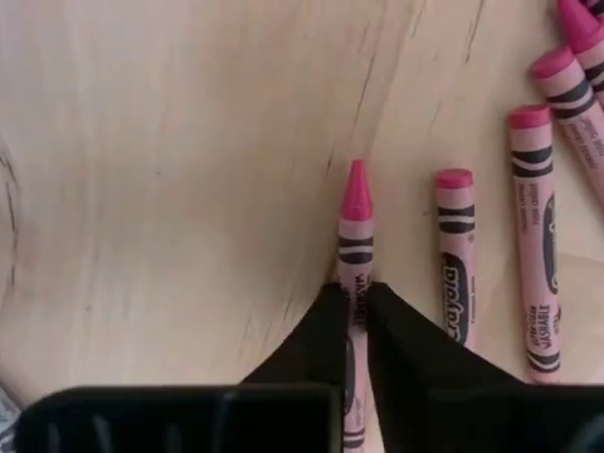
(1) Which of these two is further from the camera: the point at (x=595, y=64), the point at (x=120, y=347)?
Solution: the point at (x=120, y=347)
(2) i need the depth for the point at (x=251, y=79)
A rough figure will do.
Solution: 0.09 m
(3) What's the distance from my viewpoint to the point at (x=589, y=29)? A rough figure will do.
Solution: 0.08 m
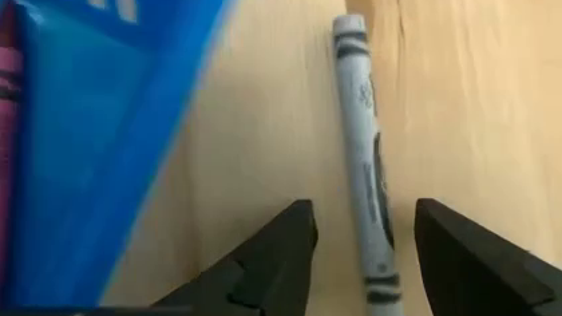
(4) i need the depth for the point at (x=479, y=106)
A rough figure will do.
Solution: 0.10 m
(5) What's the distance from my viewpoint to the point at (x=157, y=182)? A rough figure will do.
Solution: 0.10 m
